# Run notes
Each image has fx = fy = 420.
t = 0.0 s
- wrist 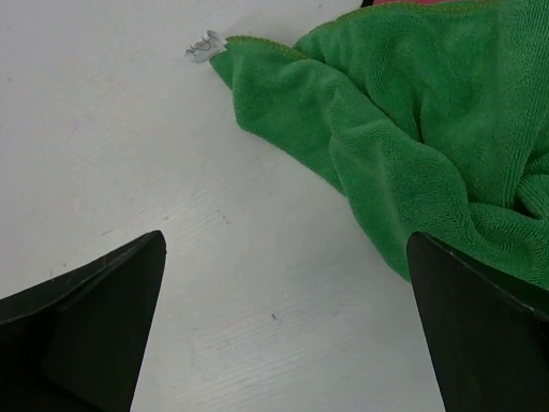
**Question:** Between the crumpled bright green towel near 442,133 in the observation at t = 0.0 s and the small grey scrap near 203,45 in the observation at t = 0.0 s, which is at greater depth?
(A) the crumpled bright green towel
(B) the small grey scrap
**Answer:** (B)

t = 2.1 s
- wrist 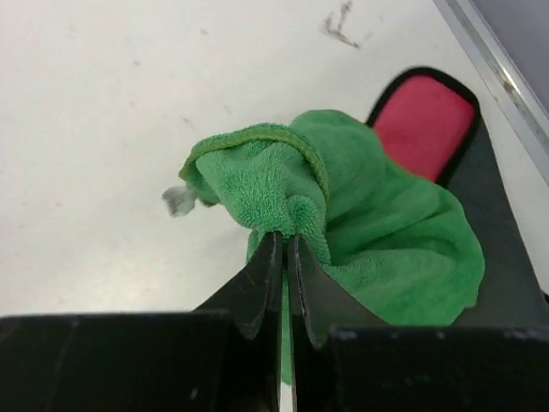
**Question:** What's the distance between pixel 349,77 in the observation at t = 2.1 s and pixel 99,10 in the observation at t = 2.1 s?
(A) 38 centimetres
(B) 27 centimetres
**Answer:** (B)

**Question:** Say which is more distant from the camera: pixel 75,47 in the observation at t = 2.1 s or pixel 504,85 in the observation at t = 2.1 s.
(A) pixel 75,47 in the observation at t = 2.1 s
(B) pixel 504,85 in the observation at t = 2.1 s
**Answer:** (A)

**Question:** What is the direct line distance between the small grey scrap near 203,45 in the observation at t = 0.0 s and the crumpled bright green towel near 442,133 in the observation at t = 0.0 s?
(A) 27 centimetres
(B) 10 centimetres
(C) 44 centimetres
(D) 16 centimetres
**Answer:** (D)

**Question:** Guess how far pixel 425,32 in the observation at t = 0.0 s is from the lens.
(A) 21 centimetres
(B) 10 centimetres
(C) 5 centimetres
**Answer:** (A)

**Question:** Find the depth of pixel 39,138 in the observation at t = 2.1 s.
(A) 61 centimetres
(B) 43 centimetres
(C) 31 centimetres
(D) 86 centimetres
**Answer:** (B)

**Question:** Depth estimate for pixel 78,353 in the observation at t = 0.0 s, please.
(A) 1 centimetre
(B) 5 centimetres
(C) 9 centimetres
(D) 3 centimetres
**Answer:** (C)

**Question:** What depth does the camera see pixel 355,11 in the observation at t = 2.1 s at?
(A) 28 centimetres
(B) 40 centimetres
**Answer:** (B)

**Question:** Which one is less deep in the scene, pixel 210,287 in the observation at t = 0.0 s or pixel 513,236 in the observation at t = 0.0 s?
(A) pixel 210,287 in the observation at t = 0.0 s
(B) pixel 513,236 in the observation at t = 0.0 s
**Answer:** (B)

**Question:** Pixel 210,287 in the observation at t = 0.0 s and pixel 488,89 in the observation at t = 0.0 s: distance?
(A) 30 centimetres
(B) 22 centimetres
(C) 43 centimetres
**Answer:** (B)

